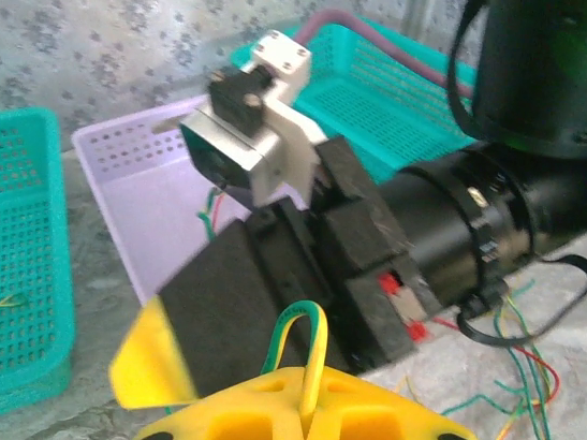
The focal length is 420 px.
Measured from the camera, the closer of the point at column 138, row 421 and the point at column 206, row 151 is the point at column 206, row 151.
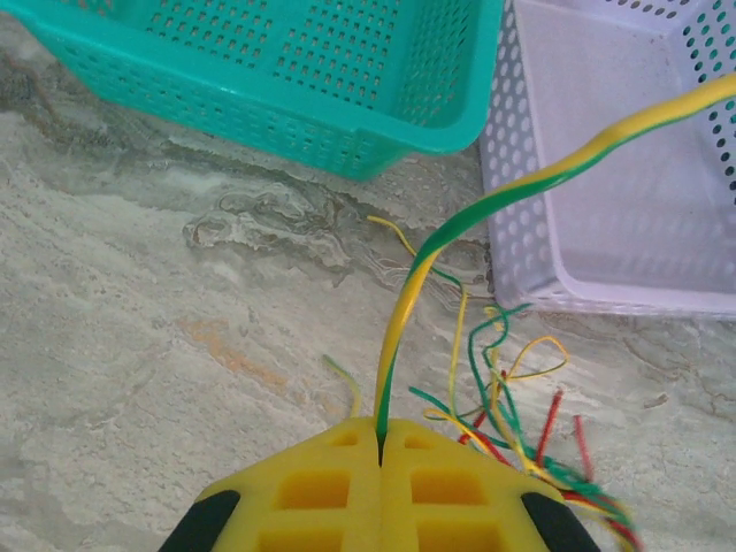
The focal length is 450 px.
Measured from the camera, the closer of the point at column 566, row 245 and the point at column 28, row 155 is the point at column 28, row 155.
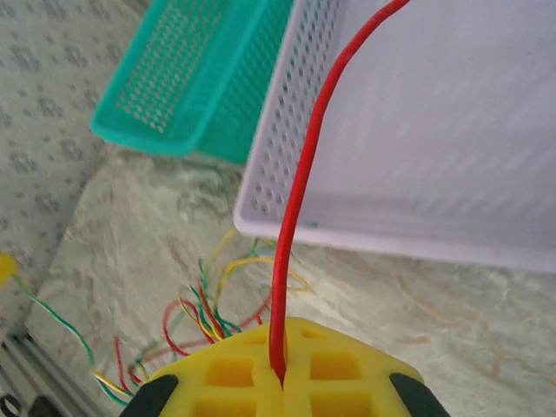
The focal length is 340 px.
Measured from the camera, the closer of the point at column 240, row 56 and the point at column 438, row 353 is the point at column 438, row 353.
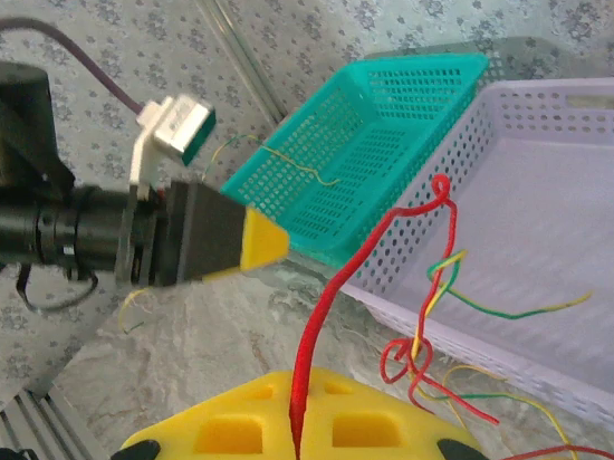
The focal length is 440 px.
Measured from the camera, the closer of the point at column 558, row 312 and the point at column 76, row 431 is the point at column 558, row 312.
